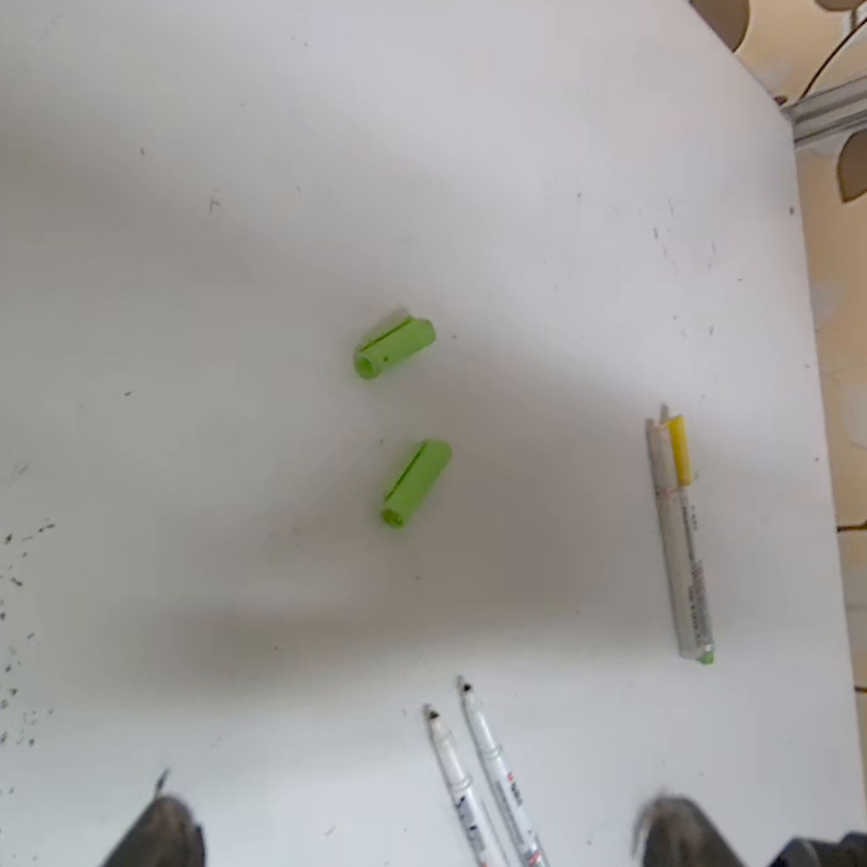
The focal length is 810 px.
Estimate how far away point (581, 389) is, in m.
0.436
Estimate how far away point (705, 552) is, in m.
0.514
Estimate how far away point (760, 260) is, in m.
0.672
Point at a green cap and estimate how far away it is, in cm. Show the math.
Position in the image: (432, 457)
Edge pixels: (388, 523), (441, 441)
Size in the image = √((441 - 388)² + (523 - 441)²) = 98 px
Real size ≈ 4.0 cm
Distance = focal length · real size / size in the image = 810 · 4.0 / 98 = 33.1 cm
